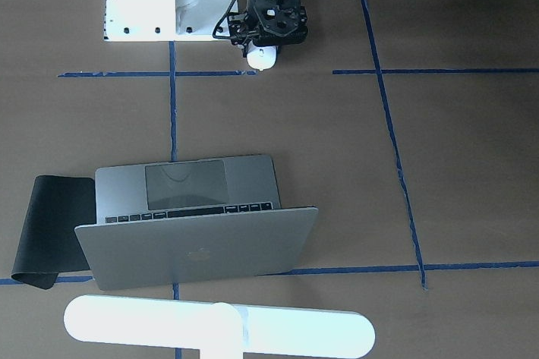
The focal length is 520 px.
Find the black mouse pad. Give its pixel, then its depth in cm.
(49, 246), 83.9 cm
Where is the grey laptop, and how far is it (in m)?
(158, 225), 0.650 m
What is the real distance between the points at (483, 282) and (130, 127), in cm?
65.2
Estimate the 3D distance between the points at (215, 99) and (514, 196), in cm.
55.8
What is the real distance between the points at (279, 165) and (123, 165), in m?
0.274
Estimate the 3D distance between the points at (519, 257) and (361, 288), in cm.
28.1
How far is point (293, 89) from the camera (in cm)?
99.9
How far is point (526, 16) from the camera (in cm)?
109.8
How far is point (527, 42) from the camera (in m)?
1.072
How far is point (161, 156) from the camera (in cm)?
92.2
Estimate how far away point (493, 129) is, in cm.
97.5
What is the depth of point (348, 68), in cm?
102.2
